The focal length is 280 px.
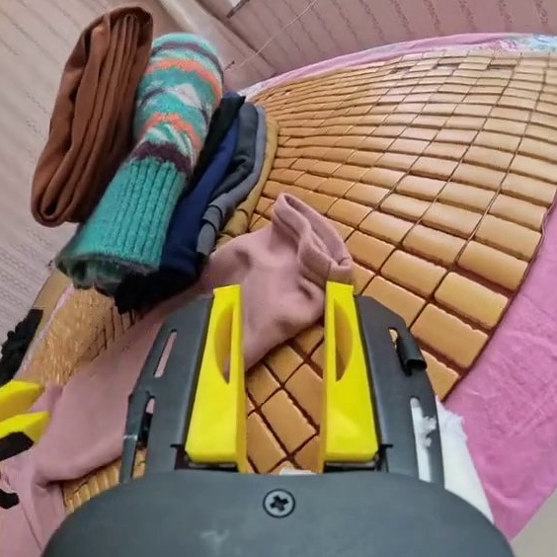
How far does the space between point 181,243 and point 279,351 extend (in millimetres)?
148

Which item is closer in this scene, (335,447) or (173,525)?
(173,525)

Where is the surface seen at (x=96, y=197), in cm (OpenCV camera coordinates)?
(-20.2, -9.1, 26.1)

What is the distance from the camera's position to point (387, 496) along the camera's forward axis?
0.134 ft

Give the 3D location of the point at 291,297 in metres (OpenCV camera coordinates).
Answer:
(0.010, 0.014, 0.203)

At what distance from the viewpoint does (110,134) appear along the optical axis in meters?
0.243

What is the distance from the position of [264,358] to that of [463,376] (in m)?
0.139

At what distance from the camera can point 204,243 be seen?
11.11 inches

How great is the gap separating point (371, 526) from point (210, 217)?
11.64 inches

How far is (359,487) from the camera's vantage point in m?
0.043

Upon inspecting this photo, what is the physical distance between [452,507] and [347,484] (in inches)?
0.90

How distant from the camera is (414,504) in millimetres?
38

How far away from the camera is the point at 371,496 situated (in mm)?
41

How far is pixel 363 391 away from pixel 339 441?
0.016m

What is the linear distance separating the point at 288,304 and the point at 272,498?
0.522ft

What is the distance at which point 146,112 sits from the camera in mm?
248

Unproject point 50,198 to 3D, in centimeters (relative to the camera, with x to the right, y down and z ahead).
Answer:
(-22.5, -8.1, 21.2)

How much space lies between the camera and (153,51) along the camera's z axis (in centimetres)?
26.1

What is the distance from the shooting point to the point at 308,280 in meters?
0.200
